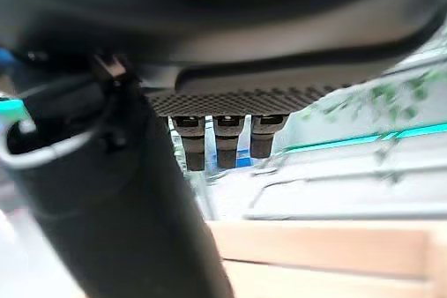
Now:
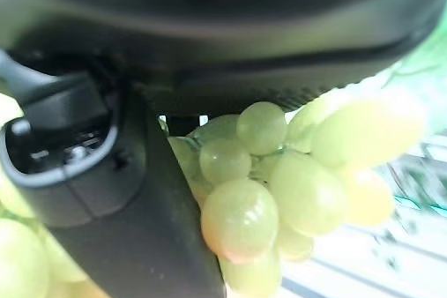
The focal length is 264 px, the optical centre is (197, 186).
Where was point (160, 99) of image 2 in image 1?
on the gripper
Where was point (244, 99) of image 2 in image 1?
on the gripper
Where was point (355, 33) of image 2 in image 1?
on the gripper
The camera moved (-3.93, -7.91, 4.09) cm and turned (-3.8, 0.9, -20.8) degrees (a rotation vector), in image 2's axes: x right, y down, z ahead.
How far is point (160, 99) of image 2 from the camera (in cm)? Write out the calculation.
In image 1: it moves with the camera, so can't triangulate
Depth by eye ≈ 6.8 cm
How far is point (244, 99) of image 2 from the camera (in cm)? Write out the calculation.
In image 1: it moves with the camera, so can't triangulate
Depth by eye ≈ 7.6 cm
